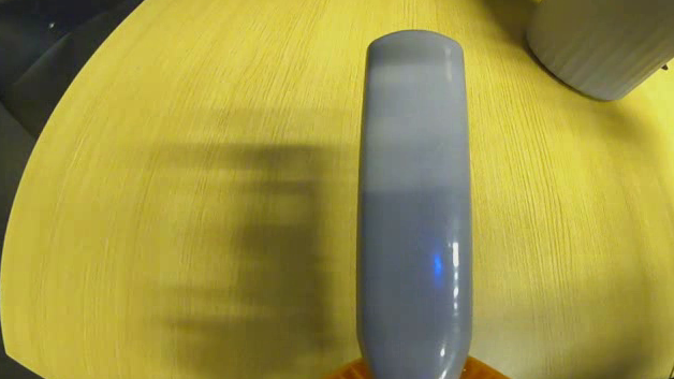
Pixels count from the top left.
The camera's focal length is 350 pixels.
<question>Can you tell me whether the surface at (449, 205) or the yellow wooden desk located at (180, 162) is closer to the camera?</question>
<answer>The surface at (449, 205), by the look of it.</answer>
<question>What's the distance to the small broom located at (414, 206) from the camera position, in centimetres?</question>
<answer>Close to 10.9 cm.</answer>
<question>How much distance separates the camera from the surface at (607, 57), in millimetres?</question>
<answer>Somewhere near 264 mm.</answer>
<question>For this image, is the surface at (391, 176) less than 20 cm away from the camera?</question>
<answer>yes</answer>
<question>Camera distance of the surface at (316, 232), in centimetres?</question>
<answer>Depth: 25.5 cm.</answer>
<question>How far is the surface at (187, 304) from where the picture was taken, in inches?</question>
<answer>I'd say 9.0 in.</answer>
